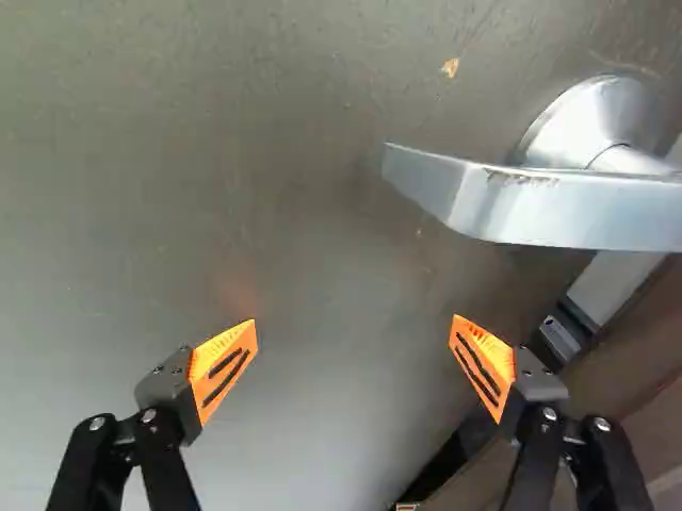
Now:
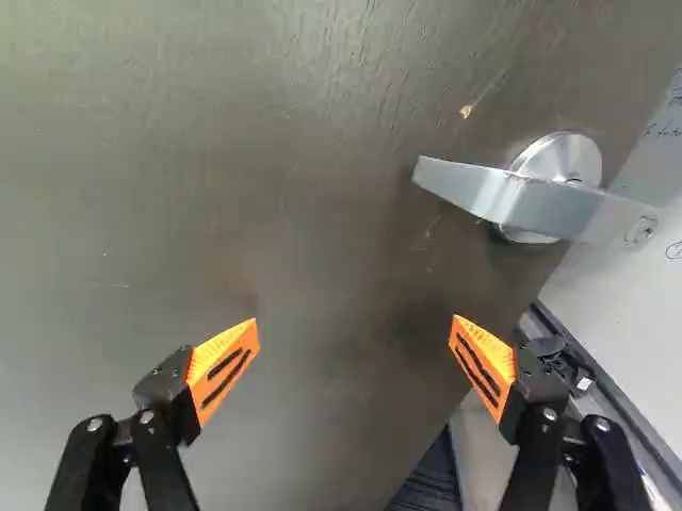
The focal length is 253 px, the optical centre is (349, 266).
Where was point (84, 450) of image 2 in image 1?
on the gripper
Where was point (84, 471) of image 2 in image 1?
on the gripper
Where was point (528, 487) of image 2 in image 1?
on the gripper
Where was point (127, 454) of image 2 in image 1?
on the gripper
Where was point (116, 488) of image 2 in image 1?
on the gripper
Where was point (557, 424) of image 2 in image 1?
on the gripper
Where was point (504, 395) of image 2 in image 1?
on the gripper
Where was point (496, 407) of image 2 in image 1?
on the gripper
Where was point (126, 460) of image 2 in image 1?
on the gripper
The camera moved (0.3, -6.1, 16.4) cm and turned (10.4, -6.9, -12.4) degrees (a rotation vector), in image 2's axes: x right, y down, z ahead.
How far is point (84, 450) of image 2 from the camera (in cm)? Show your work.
In image 1: it moves with the camera, so can't triangulate
Estimated depth ≈ 8.7 cm
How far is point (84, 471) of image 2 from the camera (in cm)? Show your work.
In image 1: it moves with the camera, so can't triangulate
Estimated depth ≈ 8.1 cm
